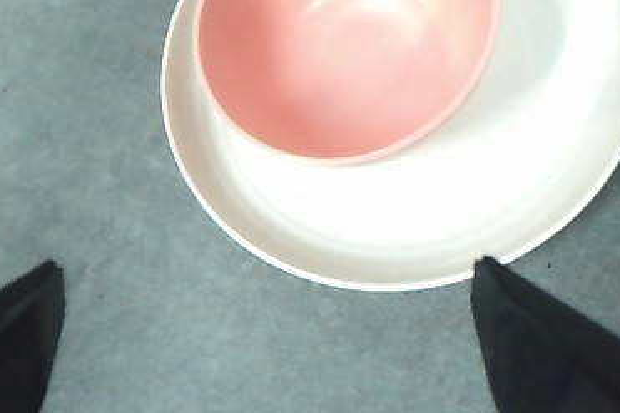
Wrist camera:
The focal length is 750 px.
Operator check: the white plate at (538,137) left or right of TCP?
Answer: right
50 centimetres forward along the gripper axis — would that still leave it short of the bowl at (348,12)?
Answer: no
Are the gripper and the bowl at (348,12) aligned to within 3 centimetres?
Answer: no
tcp to the white plate along the approach axis, how far
Answer: 17.6 centimetres
